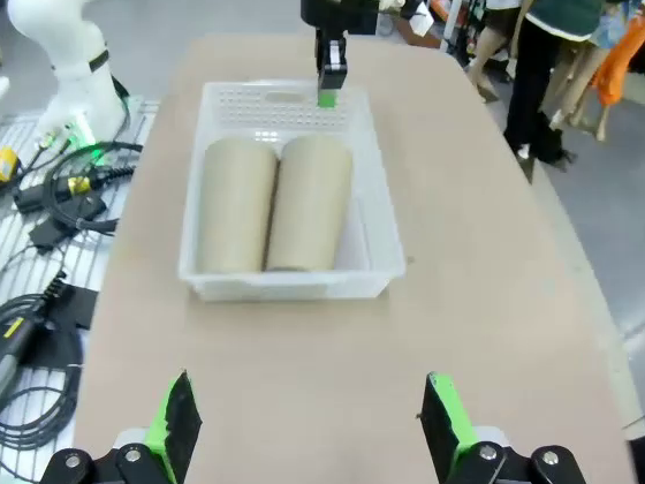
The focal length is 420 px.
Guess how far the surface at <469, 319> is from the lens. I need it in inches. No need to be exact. about 17 inches
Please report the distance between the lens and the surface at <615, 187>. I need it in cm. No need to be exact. about 204 centimetres
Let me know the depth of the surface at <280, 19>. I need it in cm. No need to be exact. about 273 centimetres
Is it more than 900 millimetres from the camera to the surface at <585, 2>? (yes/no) yes
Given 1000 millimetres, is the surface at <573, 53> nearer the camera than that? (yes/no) no
